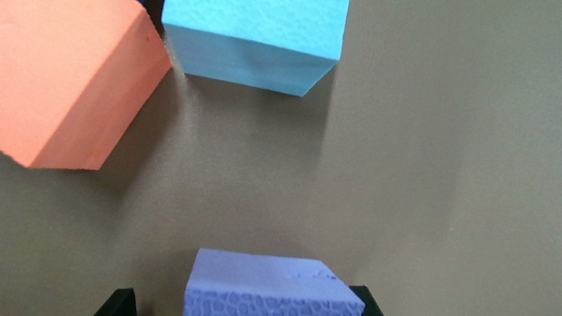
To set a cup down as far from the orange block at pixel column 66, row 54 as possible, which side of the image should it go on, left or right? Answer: right
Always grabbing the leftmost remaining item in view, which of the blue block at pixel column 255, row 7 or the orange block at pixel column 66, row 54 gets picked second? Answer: the blue block
